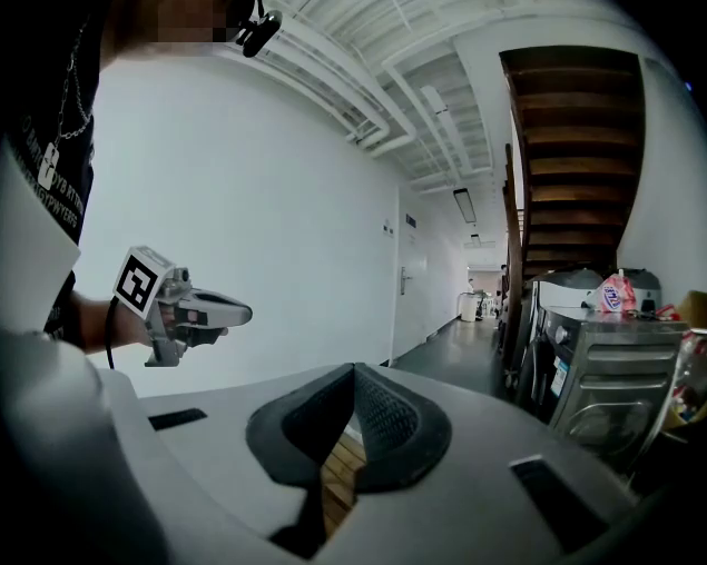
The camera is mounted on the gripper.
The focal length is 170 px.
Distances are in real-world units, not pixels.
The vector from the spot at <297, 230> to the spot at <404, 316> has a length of 1.61 m.
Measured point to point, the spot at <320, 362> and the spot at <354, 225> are 1.11 m apart.
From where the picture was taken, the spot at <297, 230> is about 1.00 m away.
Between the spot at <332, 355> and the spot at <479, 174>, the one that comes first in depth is the spot at <332, 355>.
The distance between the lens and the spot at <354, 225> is 1.36 m.
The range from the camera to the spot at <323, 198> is 1.13 m.
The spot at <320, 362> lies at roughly 1.14 m from the camera.
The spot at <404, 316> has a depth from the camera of 2.03 m.
